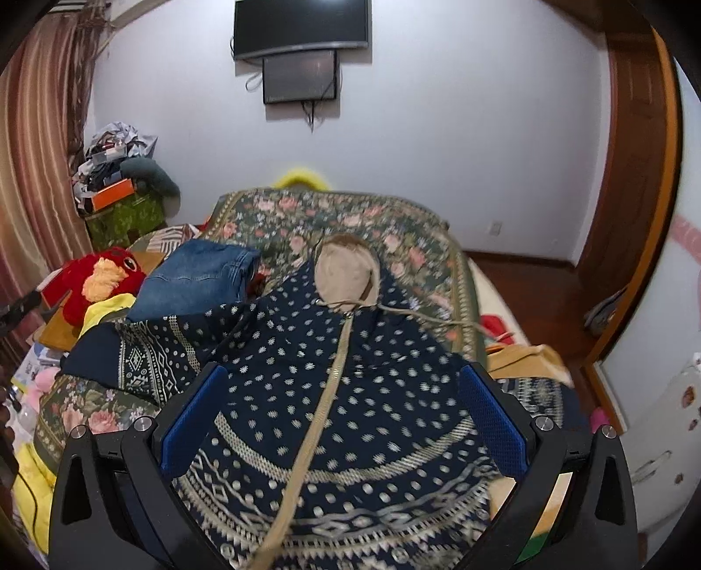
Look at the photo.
Question: Give an estimate of the distance between the green floral bedspread at (386, 219) and the surface at (180, 343). Round it.
Answer: The distance of the green floral bedspread at (386, 219) from the surface at (180, 343) is about 0.56 m.

Question: Could you estimate how far the green floral bedspread at (386, 219) is from the camera? Round it.
Answer: In camera coordinates, the green floral bedspread at (386, 219) has a depth of 0.69 m.

Question: need distance the surface at (327, 208) to the surface at (488, 320)
Round it.
Answer: Taking depth into account, the surface at (327, 208) and the surface at (488, 320) are 0.56 m apart.

Question: Which of the surface at (327, 208) and the surface at (249, 148) is at the greater distance from the camera?
Answer: Out of the surface at (327, 208) and the surface at (249, 148), the one further from the camera is the surface at (249, 148).

Question: Estimate the distance from the camera to the surface at (488, 320). Round it.
Answer: From the viewpoint of this photo, the surface at (488, 320) is 0.50 m away.

